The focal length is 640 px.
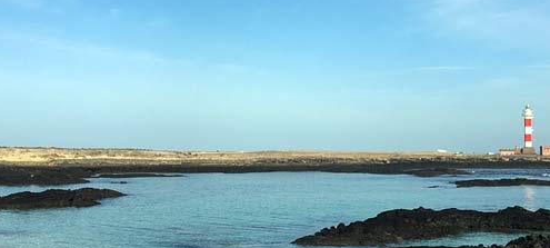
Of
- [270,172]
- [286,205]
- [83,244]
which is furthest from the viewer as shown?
[270,172]

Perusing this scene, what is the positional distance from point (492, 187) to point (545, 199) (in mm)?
9003

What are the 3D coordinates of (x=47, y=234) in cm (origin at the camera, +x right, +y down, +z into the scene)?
(-733, 355, 2080)

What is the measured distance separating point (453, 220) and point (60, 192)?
19236 millimetres

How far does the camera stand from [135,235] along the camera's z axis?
20540mm

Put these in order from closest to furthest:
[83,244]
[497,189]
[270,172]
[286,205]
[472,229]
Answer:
[83,244], [472,229], [286,205], [497,189], [270,172]

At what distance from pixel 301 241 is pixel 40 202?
15758 mm

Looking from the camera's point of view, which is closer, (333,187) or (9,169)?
(333,187)

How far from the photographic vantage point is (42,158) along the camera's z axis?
73.7m

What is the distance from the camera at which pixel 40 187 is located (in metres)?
41.4

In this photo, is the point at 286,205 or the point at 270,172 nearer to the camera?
the point at 286,205

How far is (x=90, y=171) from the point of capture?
5946 centimetres

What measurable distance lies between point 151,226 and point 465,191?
2330 centimetres

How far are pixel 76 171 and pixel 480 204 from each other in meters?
38.2

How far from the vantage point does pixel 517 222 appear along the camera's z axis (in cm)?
2242

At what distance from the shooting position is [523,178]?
51487 mm

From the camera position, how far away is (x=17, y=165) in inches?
2440

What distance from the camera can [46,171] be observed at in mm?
52703

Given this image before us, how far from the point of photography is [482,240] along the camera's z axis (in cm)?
1973

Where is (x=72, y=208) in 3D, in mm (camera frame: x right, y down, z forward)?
(-9148, 3826, 29190)

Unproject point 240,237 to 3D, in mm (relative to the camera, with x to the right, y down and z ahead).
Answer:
(-1074, 3556, 20033)

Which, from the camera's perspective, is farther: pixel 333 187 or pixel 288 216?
pixel 333 187

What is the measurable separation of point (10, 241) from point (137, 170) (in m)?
44.5
